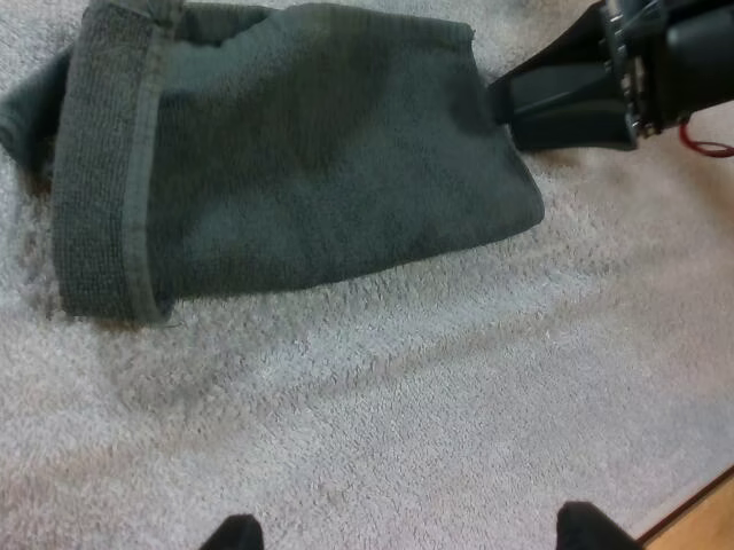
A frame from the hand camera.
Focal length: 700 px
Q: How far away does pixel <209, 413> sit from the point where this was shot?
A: ~11.8 in
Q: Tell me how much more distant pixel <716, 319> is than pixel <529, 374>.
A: ~4.3 in
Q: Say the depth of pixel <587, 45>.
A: ~14.3 in
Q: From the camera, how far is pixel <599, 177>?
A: ~18.9 in
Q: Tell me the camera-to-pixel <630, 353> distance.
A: ~17.5 in
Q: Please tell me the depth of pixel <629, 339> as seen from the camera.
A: ~17.7 in
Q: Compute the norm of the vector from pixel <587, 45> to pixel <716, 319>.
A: ~9.7 in
